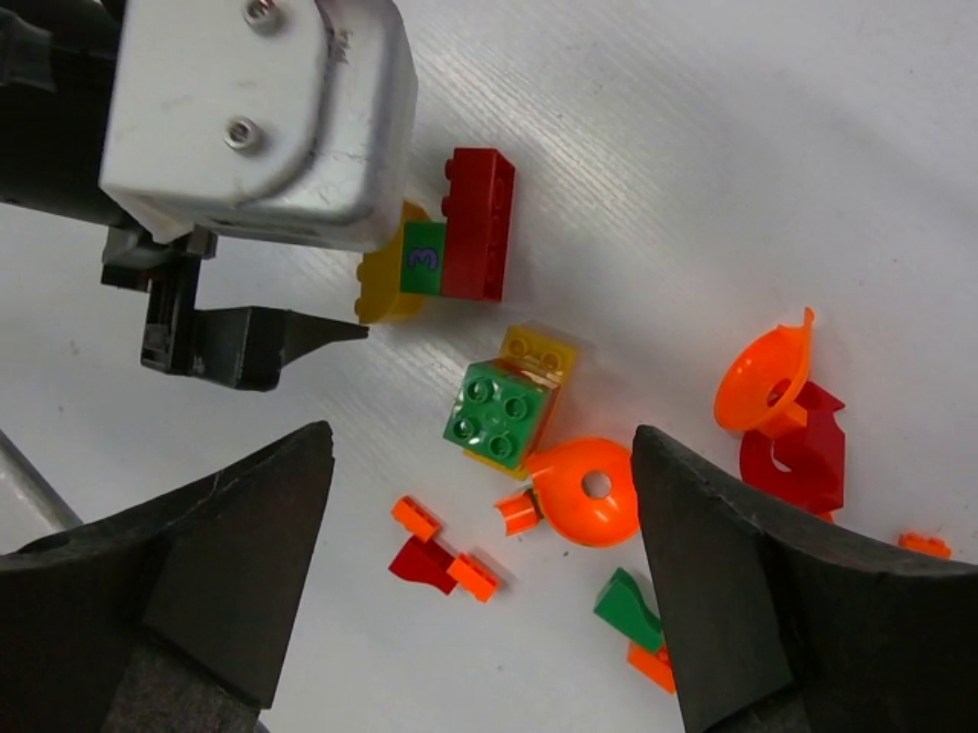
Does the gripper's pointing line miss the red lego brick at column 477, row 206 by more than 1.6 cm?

yes

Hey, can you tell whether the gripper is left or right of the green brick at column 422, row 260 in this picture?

right

